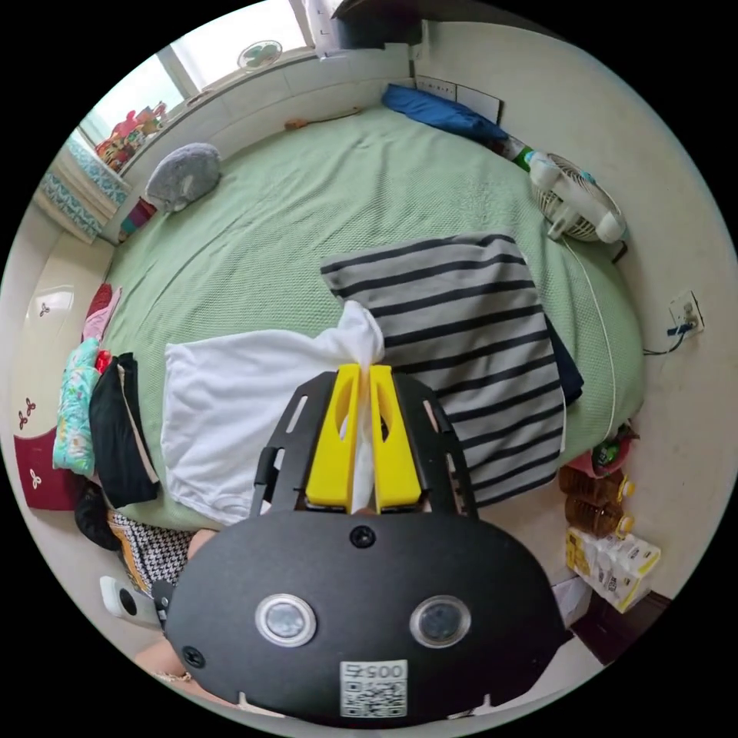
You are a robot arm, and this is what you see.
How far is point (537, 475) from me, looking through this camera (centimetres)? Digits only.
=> 20.7
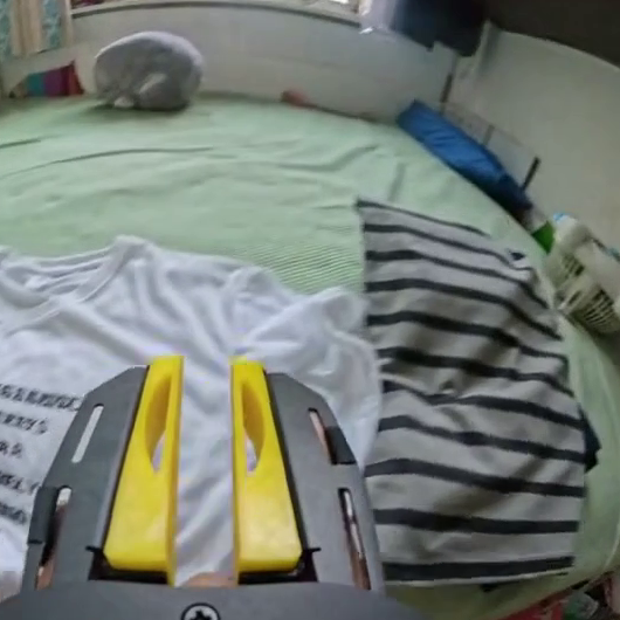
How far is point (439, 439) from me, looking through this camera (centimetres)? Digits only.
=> 21.3
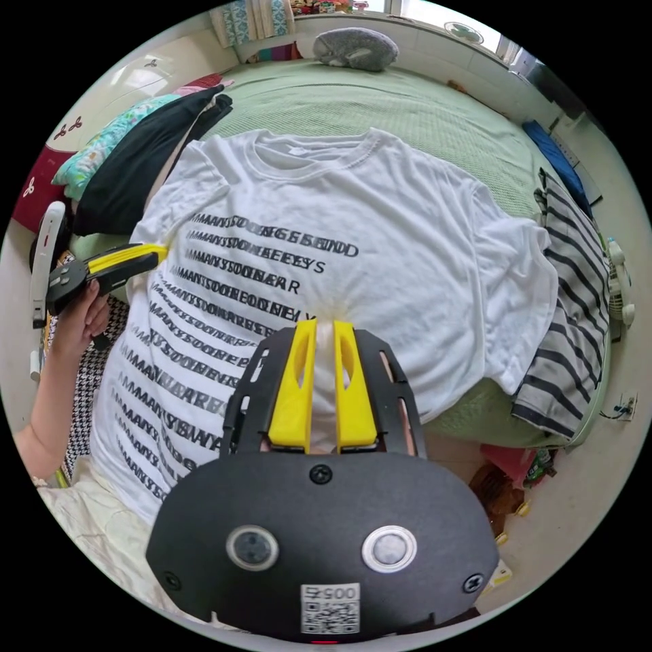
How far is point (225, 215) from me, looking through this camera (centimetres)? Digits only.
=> 18.1
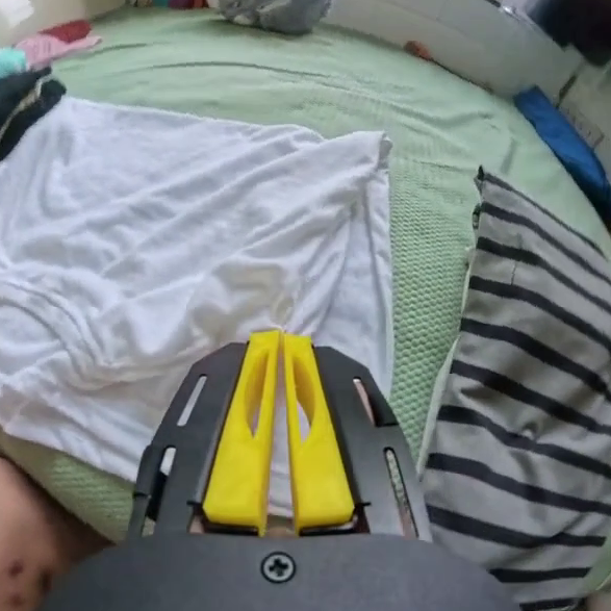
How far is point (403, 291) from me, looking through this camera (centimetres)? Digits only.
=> 23.3
